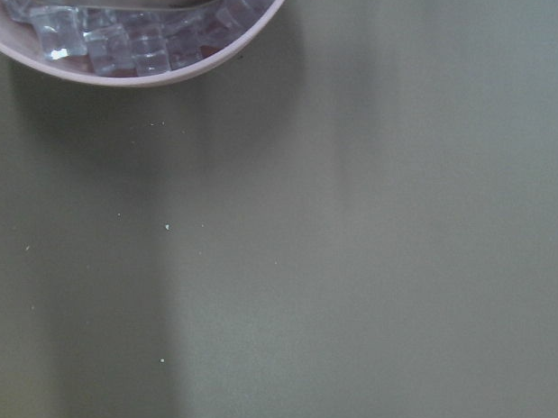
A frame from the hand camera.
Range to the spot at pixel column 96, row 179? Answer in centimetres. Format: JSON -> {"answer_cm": 29.9}
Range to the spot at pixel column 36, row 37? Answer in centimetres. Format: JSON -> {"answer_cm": 23.6}
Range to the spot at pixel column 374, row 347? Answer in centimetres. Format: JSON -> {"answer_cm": 32.4}
